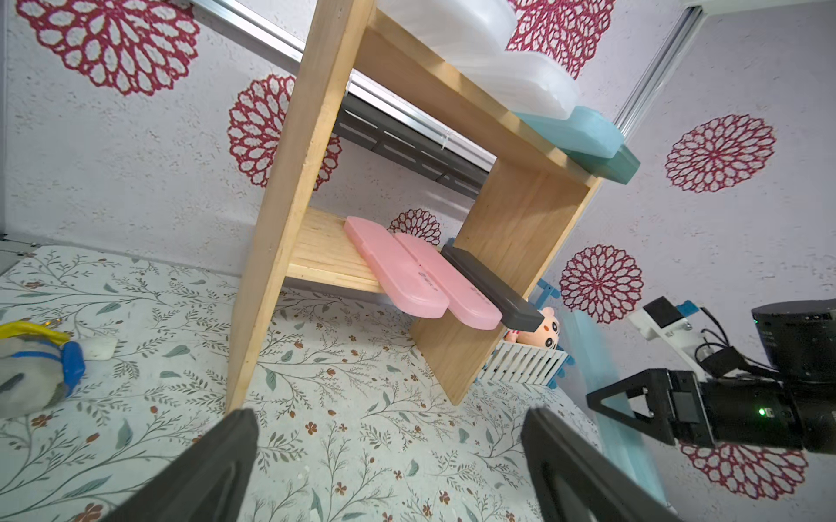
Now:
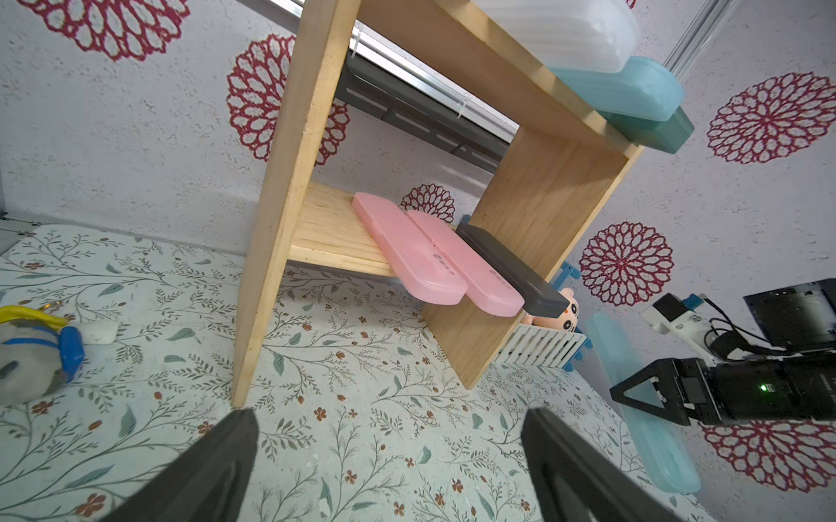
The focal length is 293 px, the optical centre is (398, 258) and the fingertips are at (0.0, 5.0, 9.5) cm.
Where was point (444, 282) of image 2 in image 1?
[428, 297]
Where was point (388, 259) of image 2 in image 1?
[377, 276]
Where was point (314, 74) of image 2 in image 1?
[313, 116]
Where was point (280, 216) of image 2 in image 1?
[280, 238]
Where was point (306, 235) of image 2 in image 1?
[302, 254]
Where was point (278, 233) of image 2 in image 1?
[277, 253]
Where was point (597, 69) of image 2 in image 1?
[550, 116]
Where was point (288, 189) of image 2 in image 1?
[288, 213]
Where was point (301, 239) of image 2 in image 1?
[298, 258]
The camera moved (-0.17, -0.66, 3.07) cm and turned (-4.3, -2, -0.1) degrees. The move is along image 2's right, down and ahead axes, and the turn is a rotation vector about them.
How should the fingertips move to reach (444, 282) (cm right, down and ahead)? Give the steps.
In image 1: (428, 297)
Lens distortion: small
Without the rotation = (428, 297) rotated by (4.3, 2, 0.1) degrees = (438, 275)
Parallax in y = 275 - 282 = -7 px, too small to triangulate
Estimated depth ≈ 29.8 cm
Right of the camera = (x - centre x) × depth / focal length = (444 - 398) × 29.8 / 293 = 4.7 cm
Down from the camera = (y - centre y) × depth / focal length = (282 - 258) × 29.8 / 293 = 2.4 cm
From the fingertips = (right, down, depth) - fingertips = (4.7, 2.4, 29.8) - (0.0, 5.0, 9.5) = (4.7, -2.6, 20.3) cm
Would closing now pinch that exact spot? no
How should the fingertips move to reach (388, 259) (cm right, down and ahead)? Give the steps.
In image 1: (377, 276)
Lens distortion: small
Without the rotation = (377, 276) rotated by (4.3, 2, 0.1) degrees = (387, 254)
Parallax in y = 254 - 259 = -5 px, too small to triangulate
Estimated depth ≈ 32.7 cm
Right of the camera = (x - centre x) × depth / focal length = (388 - 398) × 32.7 / 293 = -1.1 cm
Down from the camera = (y - centre y) × depth / focal length = (259 - 258) × 32.7 / 293 = 0.1 cm
From the fingertips = (right, down, depth) - fingertips = (-1.1, 0.1, 32.7) - (0.0, 5.0, 9.5) = (-1.1, -4.9, 23.2) cm
Would closing now pinch that exact spot? no
